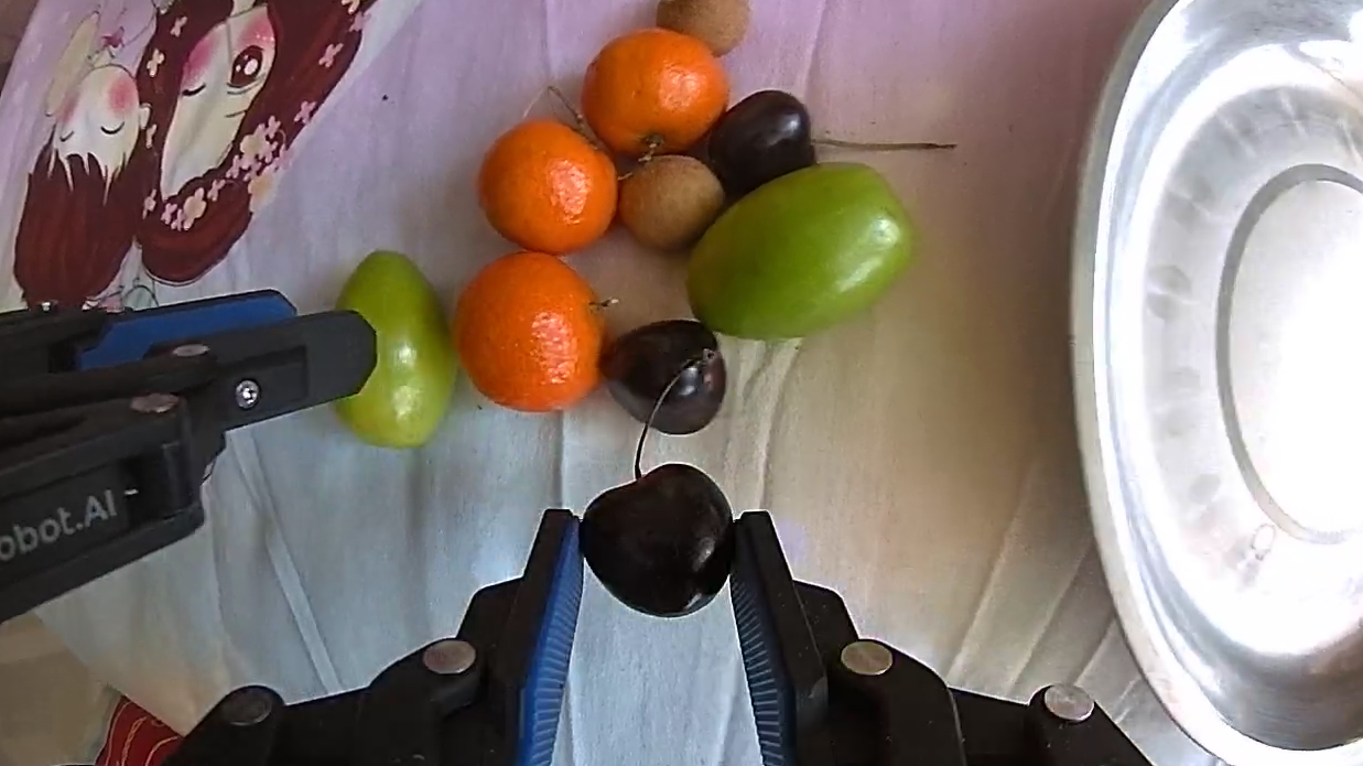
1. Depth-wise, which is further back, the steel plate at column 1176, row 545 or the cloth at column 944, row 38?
the cloth
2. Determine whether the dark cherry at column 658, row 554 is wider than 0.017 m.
yes
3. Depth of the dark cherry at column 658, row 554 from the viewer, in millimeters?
114 mm
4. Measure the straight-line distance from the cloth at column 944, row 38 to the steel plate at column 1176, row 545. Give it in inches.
5.9 in
